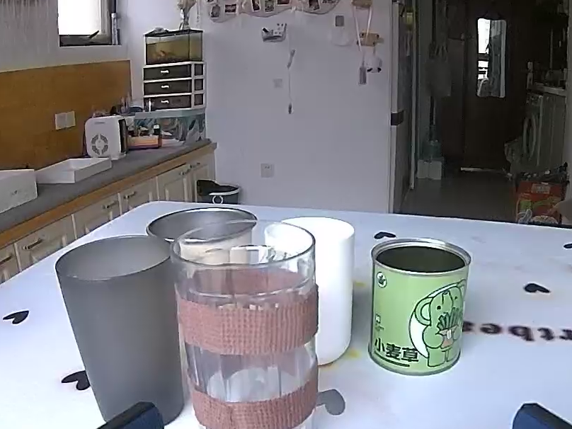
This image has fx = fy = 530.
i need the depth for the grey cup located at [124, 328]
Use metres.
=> Approximately 0.268m.
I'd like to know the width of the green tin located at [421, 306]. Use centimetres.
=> Close to 6.5cm.
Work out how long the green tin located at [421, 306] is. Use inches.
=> It comes to about 4.1in.
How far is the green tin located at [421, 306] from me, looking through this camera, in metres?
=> Maybe 0.348m.
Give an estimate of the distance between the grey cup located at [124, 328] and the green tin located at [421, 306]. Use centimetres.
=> 18.8cm
